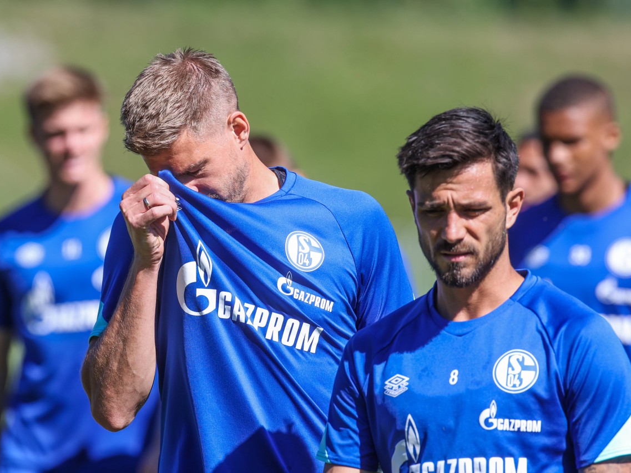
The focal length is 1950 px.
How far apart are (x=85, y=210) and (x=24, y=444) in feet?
4.83

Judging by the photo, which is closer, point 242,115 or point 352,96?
point 242,115

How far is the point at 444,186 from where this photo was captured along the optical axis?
6125 mm

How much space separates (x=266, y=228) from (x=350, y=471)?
998 millimetres

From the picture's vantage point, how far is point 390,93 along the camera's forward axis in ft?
224

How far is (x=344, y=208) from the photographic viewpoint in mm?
6891

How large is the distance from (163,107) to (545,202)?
18.5ft

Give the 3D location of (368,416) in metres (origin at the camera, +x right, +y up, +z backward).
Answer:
(0.17, -0.58, -6.22)

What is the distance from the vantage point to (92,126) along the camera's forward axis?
1167cm

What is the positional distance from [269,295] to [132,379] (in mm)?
543

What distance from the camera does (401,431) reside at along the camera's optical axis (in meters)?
6.05

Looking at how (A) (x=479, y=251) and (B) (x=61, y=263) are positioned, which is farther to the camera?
(B) (x=61, y=263)

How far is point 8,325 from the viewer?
1165 cm

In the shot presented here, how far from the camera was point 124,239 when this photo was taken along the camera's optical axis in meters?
6.85

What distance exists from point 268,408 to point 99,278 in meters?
4.95

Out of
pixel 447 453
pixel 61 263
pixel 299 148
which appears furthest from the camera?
pixel 299 148

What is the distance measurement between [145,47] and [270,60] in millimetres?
4496

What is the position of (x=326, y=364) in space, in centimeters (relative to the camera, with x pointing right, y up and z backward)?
(4, -44, -672)

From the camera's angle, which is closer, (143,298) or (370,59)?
(143,298)

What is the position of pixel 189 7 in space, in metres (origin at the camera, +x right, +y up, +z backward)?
(-4.87, 8.86, -75.37)

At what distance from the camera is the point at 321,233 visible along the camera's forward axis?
677 cm

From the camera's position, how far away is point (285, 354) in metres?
6.57

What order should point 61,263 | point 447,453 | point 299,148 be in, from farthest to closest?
point 299,148, point 61,263, point 447,453
